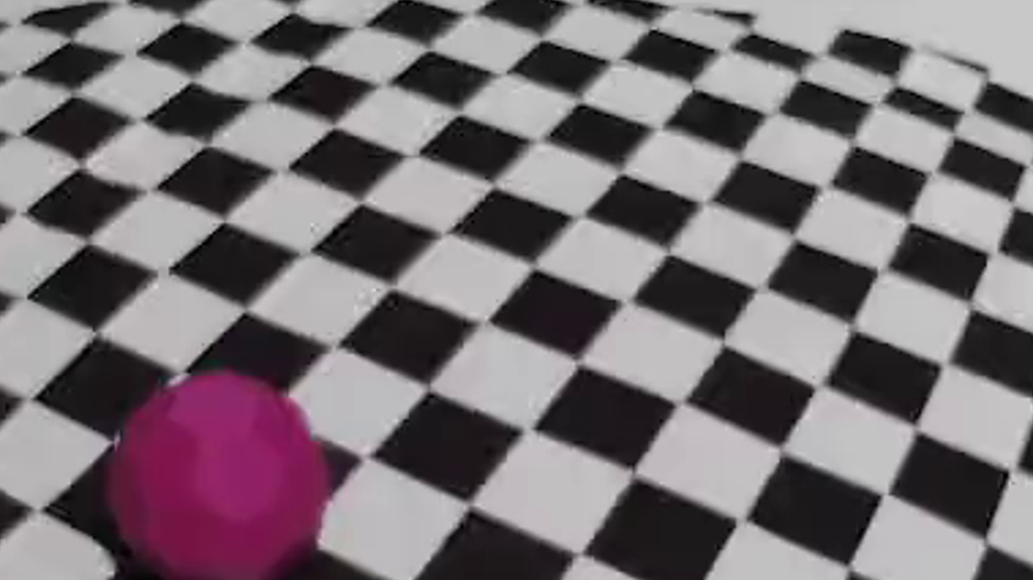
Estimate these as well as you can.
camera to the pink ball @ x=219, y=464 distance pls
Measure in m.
about 0.21 m
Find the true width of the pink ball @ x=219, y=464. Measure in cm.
about 3 cm
